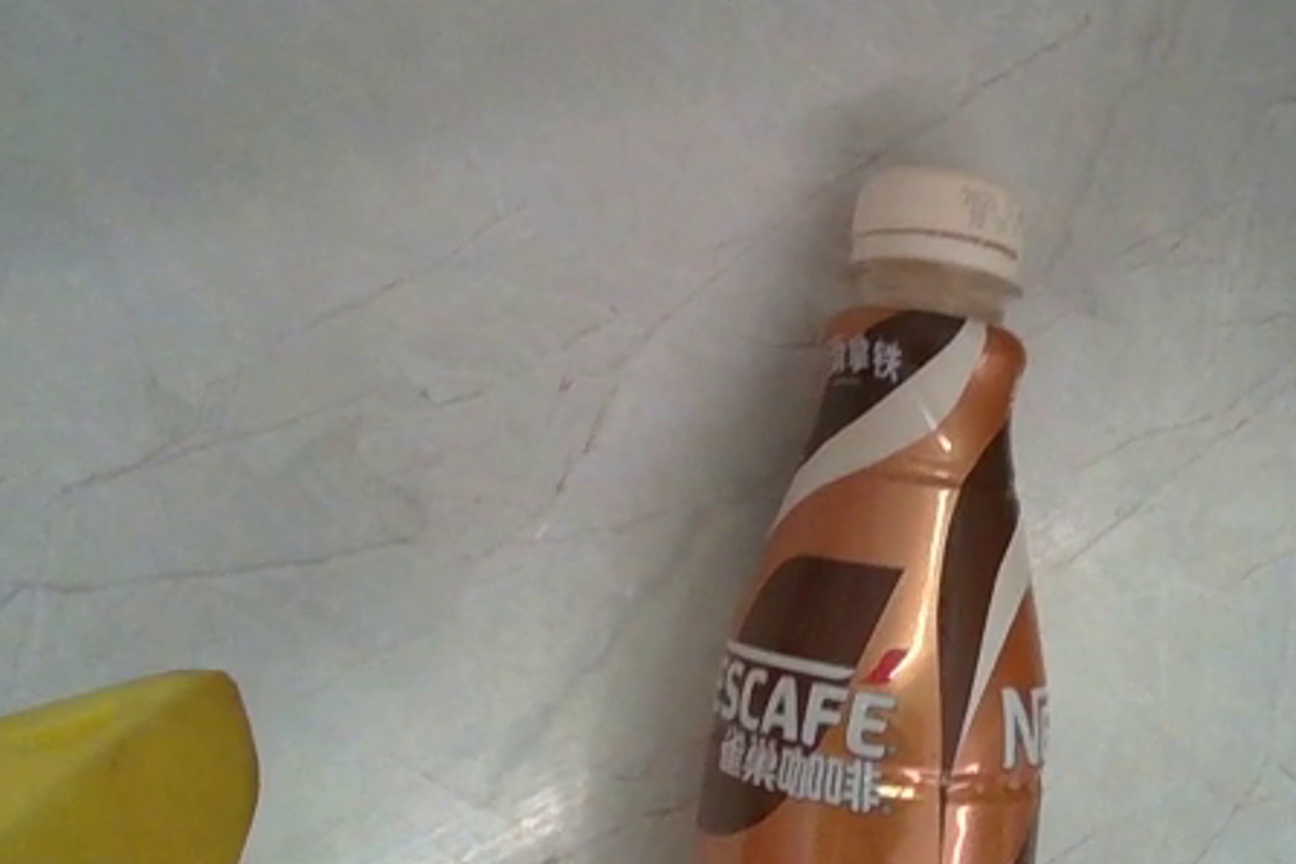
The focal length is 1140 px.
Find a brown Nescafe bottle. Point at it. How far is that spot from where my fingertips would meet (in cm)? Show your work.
Where the fingertips would meet: at (779, 733), depth ≈ 9.3 cm
Brown Nescafe bottle: at (874, 778), depth ≈ 17.4 cm
Ahead = object depth - fingertip depth = 17.4 - 9.3 = 8.1 cm
Right of the fingertips ≈ 1.5 cm
Down from the fingertips ≈ 3.8 cm
Distance = sqrt(ahead^2 + right^2 + down^2) = sqrt(8.1^2 + 1.5^2 + 3.8^2) = 9.1 cm
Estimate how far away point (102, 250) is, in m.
0.181
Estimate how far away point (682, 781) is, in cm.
21.9
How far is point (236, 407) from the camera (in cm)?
18.9
